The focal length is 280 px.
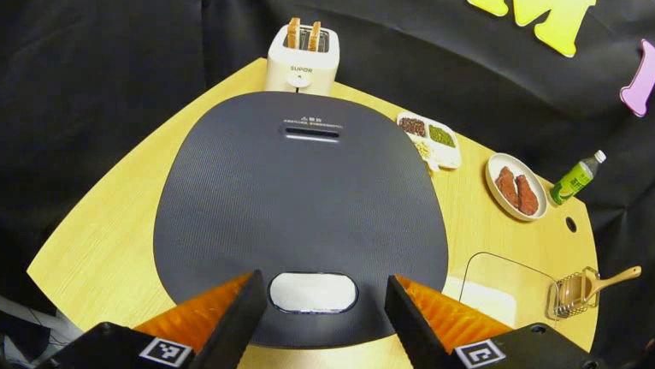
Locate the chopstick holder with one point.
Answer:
[569, 295]

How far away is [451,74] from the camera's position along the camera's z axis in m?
0.598

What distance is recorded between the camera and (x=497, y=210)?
448 mm

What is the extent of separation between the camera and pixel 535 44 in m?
0.444

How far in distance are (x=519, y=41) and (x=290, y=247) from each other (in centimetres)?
72.9

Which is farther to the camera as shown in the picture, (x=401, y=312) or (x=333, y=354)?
(x=333, y=354)

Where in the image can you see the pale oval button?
(313, 292)

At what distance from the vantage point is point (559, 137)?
1.944 feet

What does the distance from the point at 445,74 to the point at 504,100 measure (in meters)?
0.185

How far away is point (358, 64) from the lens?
2.136 feet

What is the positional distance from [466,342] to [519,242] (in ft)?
1.476

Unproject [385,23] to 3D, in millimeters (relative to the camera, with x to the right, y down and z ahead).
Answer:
(140, -443, 546)

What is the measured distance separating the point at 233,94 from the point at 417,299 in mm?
529

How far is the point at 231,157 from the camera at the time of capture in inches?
7.37

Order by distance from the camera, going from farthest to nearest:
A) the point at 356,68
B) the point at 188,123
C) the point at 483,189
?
the point at 356,68 → the point at 483,189 → the point at 188,123

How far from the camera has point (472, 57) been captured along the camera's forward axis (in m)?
0.544

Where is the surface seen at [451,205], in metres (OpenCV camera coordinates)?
(0.211, 0.043, 0.433)

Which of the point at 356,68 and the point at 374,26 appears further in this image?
the point at 356,68

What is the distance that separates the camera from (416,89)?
661 mm

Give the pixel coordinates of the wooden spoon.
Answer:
(602,283)

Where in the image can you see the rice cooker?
(299, 205)
